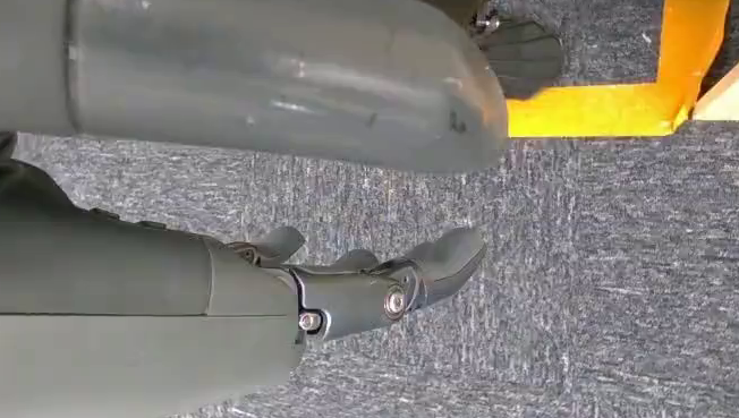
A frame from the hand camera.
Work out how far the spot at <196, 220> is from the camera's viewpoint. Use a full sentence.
In camera coordinates, the spot at <196, 220> has a depth of 831 mm.
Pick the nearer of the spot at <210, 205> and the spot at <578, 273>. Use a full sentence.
Comparing how far the spot at <210, 205> and the spot at <578, 273> are from the camera, the nearer is the spot at <578, 273>.
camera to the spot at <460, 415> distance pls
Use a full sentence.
The distance from the camera to the spot at <460, 415> is 665 mm.
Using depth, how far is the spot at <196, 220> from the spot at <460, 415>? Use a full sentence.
The spot at <196, 220> and the spot at <460, 415> sit about 516 mm from each other.
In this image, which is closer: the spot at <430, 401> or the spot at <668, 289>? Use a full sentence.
Looking at the spot at <430, 401> and the spot at <668, 289>, what sits nearer the lens is the spot at <668, 289>.
